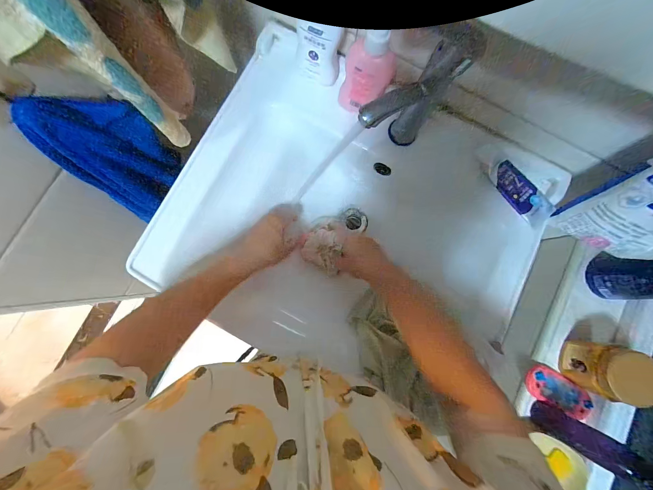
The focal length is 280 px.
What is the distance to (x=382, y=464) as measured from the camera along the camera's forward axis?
0.233 metres

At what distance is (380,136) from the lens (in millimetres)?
527

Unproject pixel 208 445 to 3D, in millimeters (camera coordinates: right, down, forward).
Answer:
(-91, 155, 214)

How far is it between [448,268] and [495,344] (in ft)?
0.492

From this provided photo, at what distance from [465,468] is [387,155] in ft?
1.574

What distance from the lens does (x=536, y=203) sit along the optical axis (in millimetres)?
478

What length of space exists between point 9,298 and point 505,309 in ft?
2.511

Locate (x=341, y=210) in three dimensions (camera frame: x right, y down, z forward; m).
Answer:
(0.033, -0.075, 0.596)

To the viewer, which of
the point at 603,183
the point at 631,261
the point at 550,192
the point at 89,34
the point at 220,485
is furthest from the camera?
the point at 631,261

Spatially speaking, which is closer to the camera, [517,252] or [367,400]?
[367,400]

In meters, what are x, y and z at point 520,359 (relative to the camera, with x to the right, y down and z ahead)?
(0.412, 0.243, 0.588)

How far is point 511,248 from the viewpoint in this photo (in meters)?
0.470

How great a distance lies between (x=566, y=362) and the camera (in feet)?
1.861

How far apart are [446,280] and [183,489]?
0.485 metres

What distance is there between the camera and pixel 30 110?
1.008 feet

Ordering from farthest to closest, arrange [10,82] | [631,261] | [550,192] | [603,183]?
[631,261]
[550,192]
[603,183]
[10,82]

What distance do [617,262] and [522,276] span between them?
1.051 feet

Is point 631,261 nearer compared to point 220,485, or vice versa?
point 220,485

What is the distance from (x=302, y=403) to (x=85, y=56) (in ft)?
1.274

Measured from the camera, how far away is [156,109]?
34.3 centimetres

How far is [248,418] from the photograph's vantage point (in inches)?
9.64

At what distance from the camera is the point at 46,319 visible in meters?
1.259

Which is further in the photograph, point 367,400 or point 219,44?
point 219,44
